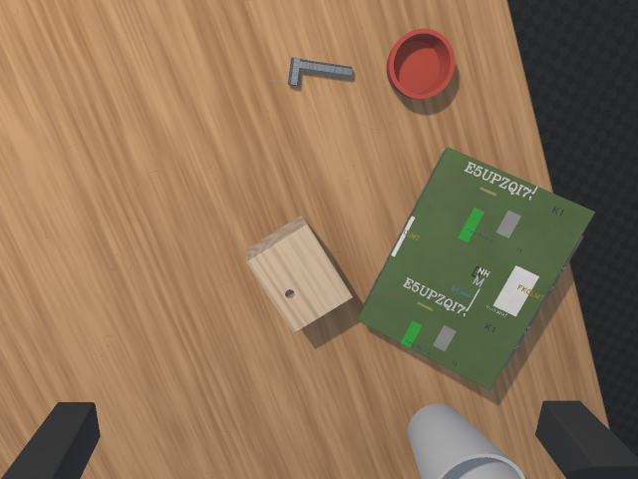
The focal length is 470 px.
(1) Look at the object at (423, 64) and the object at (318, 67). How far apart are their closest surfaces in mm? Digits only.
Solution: 26
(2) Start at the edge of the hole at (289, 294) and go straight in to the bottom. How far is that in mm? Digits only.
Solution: 8
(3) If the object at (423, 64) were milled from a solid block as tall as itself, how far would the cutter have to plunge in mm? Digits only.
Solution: 16
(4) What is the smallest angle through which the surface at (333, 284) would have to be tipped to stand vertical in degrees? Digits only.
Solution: 90
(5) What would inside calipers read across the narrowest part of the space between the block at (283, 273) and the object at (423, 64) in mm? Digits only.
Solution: 123
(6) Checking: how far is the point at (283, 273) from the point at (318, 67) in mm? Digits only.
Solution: 164
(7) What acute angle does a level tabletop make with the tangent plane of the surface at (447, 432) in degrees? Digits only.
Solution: 82
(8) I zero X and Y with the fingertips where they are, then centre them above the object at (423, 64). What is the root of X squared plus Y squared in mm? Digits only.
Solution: 168
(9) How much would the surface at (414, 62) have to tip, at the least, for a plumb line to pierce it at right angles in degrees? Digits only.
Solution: 0
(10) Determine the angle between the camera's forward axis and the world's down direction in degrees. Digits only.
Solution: 14
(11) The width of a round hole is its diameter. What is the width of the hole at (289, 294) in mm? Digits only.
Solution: 7
